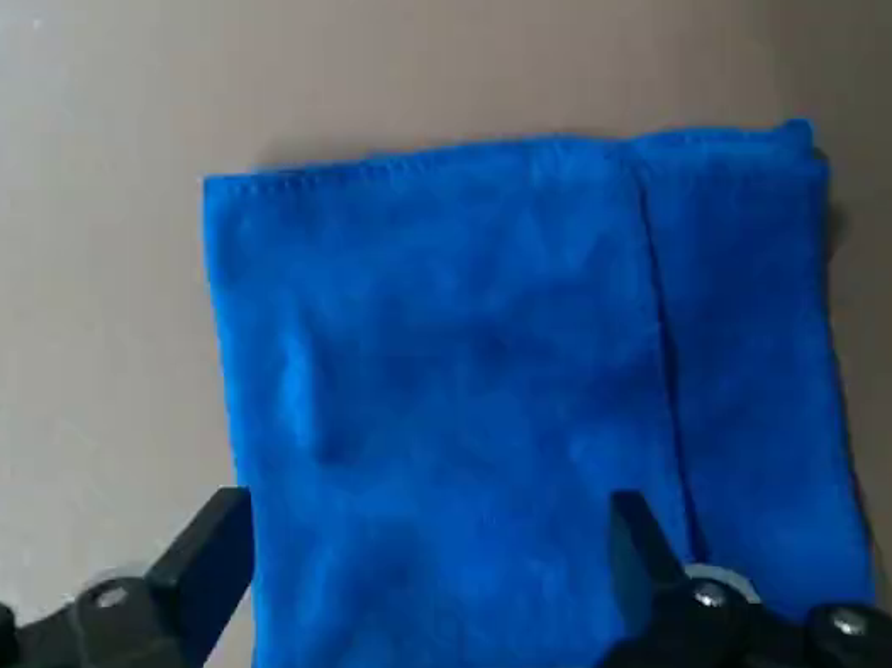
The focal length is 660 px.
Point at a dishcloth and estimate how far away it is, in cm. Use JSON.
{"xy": [470, 387], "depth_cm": 17.4}
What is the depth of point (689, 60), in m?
0.196
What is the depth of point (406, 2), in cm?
19.1
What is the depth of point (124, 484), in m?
0.176
